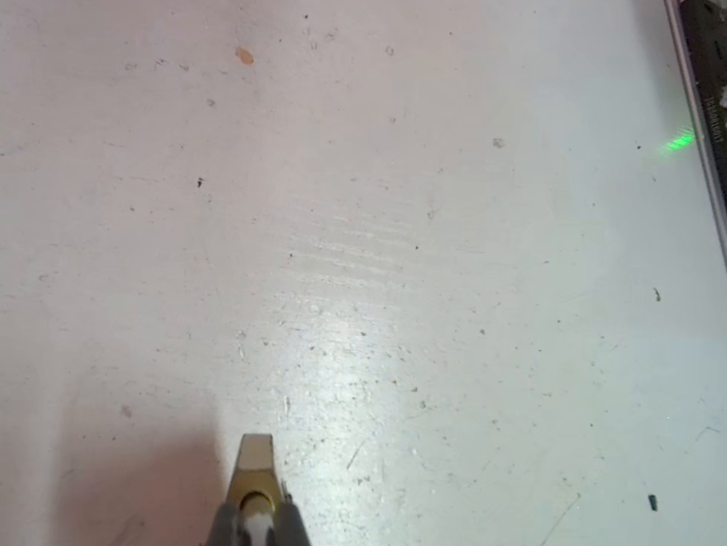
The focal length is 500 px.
Q: The spot at (423, 348) is how far from the camera, in cm? A rough figure will do.
A: It's about 21 centimeters away.
Q: What is the direct line distance between the spot at (672, 376) and the spot at (58, 38), in cm? A rough figure will do.
A: Somewhere around 32 centimeters.
Q: How much further from the camera does the spot at (725, 349) appear to be than the spot at (259, 251), in cm? A rough figure will do.
A: Approximately 16 centimeters.
Q: What distance is the spot at (508, 506) from the camera at, in cm? A rough figure will do.
A: Close to 22 centimeters.
Q: From the viewpoint of this shot, is the spot at (96, 105) under 8.9 centimeters away?
A: No
Q: Camera-wise, the spot at (672, 376) or the spot at (58, 38), which is closer?
A: Pretty sure it's the spot at (58, 38).
Q: What's the 3D distance the spot at (259, 251) to the spot at (508, 506), in cm? A rough figure will do.
A: That's roughly 14 centimeters.
